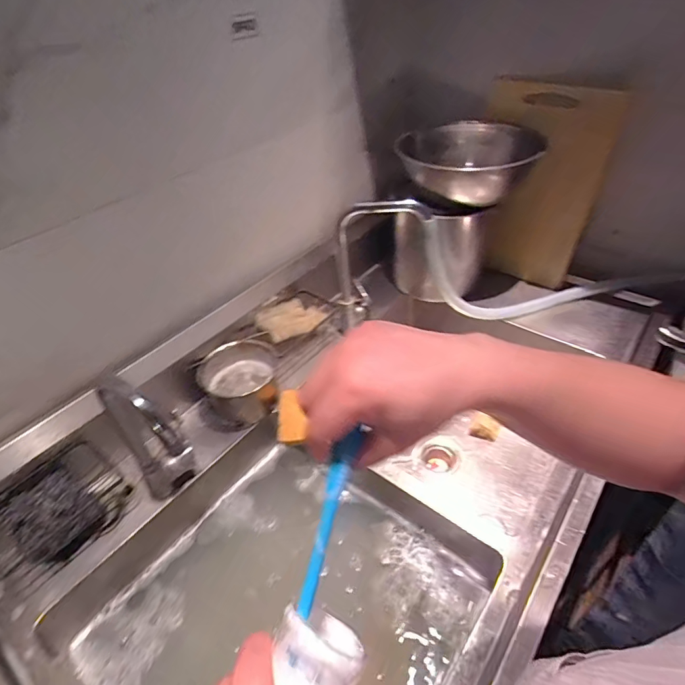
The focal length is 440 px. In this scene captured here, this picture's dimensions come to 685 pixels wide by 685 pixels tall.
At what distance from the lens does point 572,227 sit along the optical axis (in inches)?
51.60

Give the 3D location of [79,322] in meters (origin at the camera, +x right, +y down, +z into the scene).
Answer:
(-0.464, -0.035, 0.781)

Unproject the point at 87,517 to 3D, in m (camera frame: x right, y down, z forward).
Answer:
(-0.411, 0.283, 0.716)

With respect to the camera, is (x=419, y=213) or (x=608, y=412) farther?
(x=419, y=213)

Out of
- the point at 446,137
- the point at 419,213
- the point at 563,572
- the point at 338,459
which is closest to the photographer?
the point at 338,459

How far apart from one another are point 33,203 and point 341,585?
0.776 m

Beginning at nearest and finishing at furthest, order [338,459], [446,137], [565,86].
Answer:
1. [338,459]
2. [565,86]
3. [446,137]

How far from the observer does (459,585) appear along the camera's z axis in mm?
755

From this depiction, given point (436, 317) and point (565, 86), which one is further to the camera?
point (436, 317)

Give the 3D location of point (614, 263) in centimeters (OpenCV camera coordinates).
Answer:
(84.5, -24.6, 137.5)

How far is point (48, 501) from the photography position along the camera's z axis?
68.6 cm

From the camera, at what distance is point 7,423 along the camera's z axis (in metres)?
0.698

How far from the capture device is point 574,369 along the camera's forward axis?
1.113 ft

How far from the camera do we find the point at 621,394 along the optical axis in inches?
13.46

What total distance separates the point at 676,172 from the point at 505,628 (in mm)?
1045

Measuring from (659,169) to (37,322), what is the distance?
4.341ft

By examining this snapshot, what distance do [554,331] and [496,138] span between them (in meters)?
0.513

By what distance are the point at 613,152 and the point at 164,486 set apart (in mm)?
1189

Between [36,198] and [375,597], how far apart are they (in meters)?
0.818

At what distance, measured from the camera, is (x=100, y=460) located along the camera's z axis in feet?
2.551

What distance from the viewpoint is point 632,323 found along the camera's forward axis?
1066 millimetres

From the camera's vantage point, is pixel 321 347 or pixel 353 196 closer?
pixel 321 347

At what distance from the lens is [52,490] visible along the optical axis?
0.704 m
